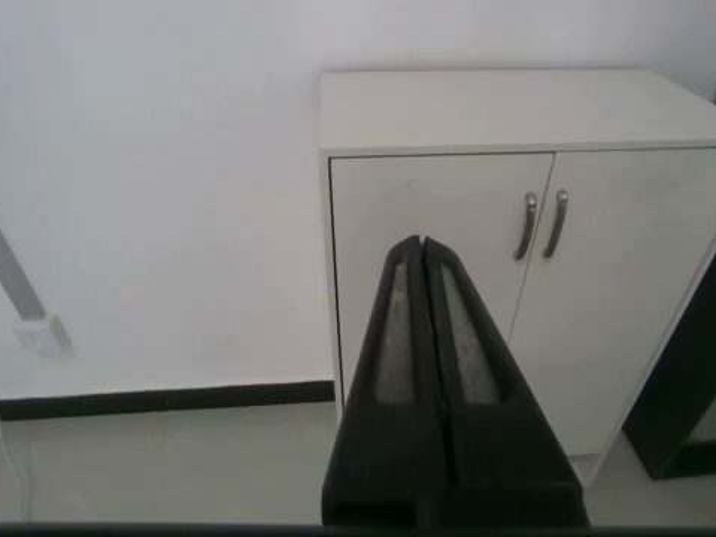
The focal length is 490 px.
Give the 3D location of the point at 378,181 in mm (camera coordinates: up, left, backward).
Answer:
(99, -24, -558)

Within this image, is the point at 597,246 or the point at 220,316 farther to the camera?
the point at 220,316

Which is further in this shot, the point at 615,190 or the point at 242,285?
the point at 242,285

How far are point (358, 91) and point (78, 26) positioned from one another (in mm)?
421

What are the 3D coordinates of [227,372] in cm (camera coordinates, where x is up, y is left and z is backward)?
(-25.1, 31.3, -119.5)

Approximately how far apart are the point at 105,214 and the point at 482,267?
26.93 inches

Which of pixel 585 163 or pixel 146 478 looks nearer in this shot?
pixel 585 163

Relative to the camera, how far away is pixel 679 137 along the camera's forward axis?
1.871ft

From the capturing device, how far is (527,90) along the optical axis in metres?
0.702

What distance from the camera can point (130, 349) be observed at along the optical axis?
1125 mm

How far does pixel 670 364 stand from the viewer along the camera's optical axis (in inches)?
39.15

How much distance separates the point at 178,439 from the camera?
1.190m

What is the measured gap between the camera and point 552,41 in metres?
0.779

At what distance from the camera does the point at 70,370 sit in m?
1.151

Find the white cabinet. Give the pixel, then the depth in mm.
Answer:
(621, 224), 639 mm

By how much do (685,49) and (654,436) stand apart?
804mm

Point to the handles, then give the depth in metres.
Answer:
(557, 225), 0.619 metres

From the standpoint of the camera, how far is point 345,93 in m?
0.690

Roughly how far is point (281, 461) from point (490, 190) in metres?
0.856
